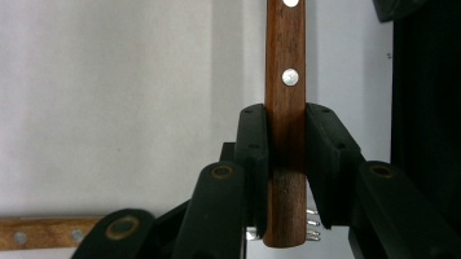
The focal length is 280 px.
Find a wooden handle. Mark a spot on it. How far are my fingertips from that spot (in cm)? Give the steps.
Where the fingertips would meet: at (285, 126), depth: about 11.4 cm
Wooden handle: at (285, 39), depth: about 8.4 cm
Forward = object depth - fingertip depth = 8.4 - 11.4 = -3.0 cm
Right of the fingertips: about -0.2 cm
Down from the fingertips: about -2.8 cm
Distance = sqrt(forward^2 + right^2 + down^2) = sqrt((-3.0)^2 + (-0.2)^2 + (-2.8)^2) = 4.1 cm
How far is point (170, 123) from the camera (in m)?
0.145
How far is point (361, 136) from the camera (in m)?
0.150
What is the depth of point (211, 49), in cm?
14.5
